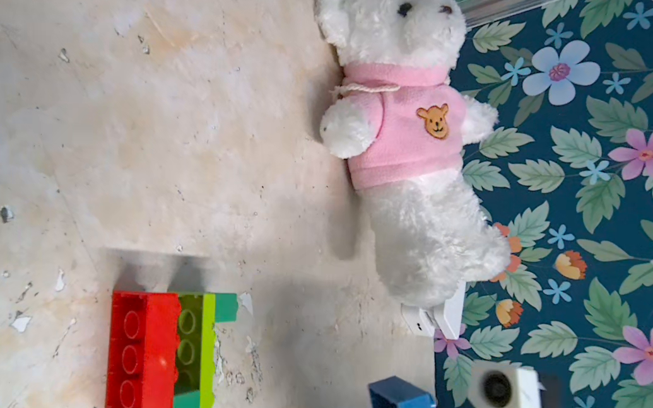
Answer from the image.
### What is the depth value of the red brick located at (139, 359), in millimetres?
The red brick located at (139, 359) sits about 190 millimetres away.

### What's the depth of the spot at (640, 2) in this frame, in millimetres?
It's 688 millimetres away.

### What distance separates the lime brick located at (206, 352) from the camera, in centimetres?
Roughly 22.4 centimetres from the viewpoint.

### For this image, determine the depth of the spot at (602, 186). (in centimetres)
I'd say 68.7 centimetres.

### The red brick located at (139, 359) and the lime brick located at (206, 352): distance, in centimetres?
Estimated: 4.2 centimetres.

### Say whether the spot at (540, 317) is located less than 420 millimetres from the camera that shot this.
no

